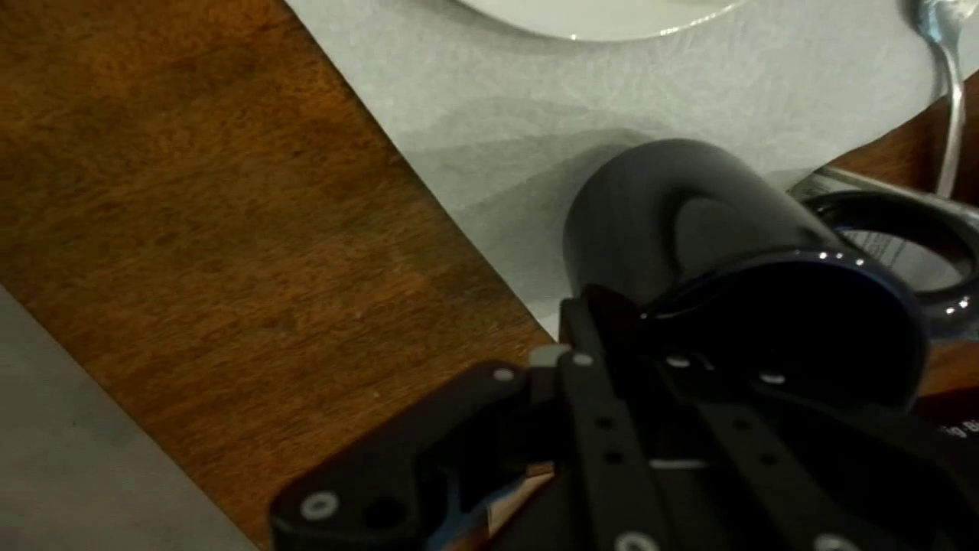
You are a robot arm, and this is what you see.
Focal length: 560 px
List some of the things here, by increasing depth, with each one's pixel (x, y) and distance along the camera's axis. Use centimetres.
- white paper placemat: [503, 125]; 22.1 cm
- white paper placemat: [77, 472]; 106.7 cm

